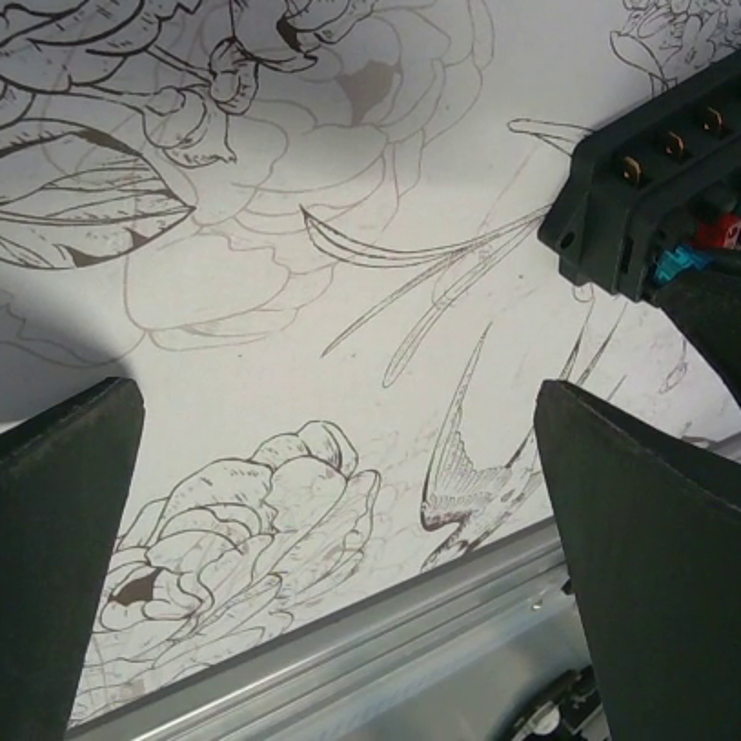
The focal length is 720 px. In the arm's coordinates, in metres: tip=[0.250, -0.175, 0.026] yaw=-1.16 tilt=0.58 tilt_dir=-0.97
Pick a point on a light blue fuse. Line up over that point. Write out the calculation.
Light blue fuse: pixel (681, 257)
Going straight down, the gripper lands at: (260, 327)
Gap right in the picture ~ 0.104 m
Gap up in the picture ~ -0.003 m
Picture right, in the arm's axes = (cos(yaw), sin(yaw)) = (cos(-1.16), sin(-1.16)) = (0.399, -0.917)
Picture up, in the arm's axes = (-sin(yaw), cos(yaw)) = (0.917, 0.399)
Move = gap right * picture right + gap up * picture up = 0.104 * (0.399, -0.917) + (-0.003) * (0.917, 0.399) = (0.039, -0.097) m
Goal = tip + move = (0.250, -0.175) + (0.039, -0.097) = (0.289, -0.272) m
Length of the move = sqrt(0.039**2 + (-0.097)**2) = 0.105 m
Lined up already (within 0.02 m)? 0.105 >= 0.02, so no
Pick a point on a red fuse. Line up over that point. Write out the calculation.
Red fuse: pixel (714, 235)
Going straight down, the gripper lands at: (260, 327)
Gap right in the picture ~ 0.116 m
Gap up in the picture ~ 0.000 m
Picture right, in the arm's axes = (cos(yaw), sin(yaw)) = (cos(-1.16), sin(-1.16)) = (0.399, -0.917)
Picture up, in the arm's axes = (-sin(yaw), cos(yaw)) = (0.917, 0.399)
Move = gap right * picture right + gap up * picture up = 0.116 * (0.399, -0.917) + 0.000 * (0.917, 0.399) = (0.046, -0.106) m
Goal = tip + move = (0.250, -0.175) + (0.046, -0.106) = (0.296, -0.281) m
Length of the move = sqrt(0.046**2 + (-0.106)**2) = 0.116 m
Lined up already (within 0.02 m)? 0.116 >= 0.02, so no
